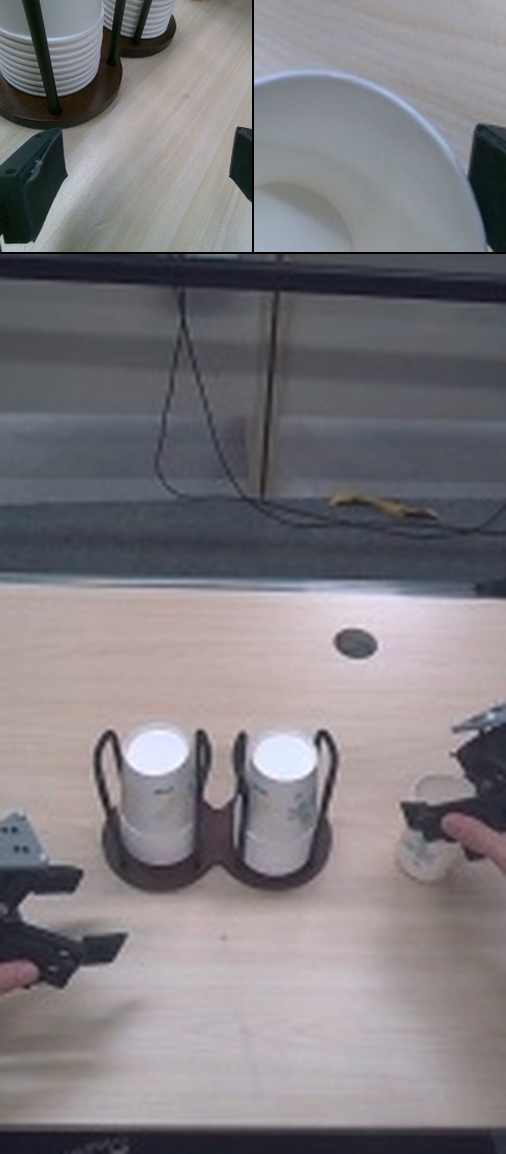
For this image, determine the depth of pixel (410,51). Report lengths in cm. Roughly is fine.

Approximately 20cm

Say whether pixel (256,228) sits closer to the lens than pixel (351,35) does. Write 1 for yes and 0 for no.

1

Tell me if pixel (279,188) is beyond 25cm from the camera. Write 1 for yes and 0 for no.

0

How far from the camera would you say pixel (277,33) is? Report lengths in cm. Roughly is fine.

Approximately 19cm

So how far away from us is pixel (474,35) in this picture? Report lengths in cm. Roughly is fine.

Approximately 21cm

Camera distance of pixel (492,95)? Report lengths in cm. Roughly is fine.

Approximately 20cm

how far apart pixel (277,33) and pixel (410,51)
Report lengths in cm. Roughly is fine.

Approximately 6cm

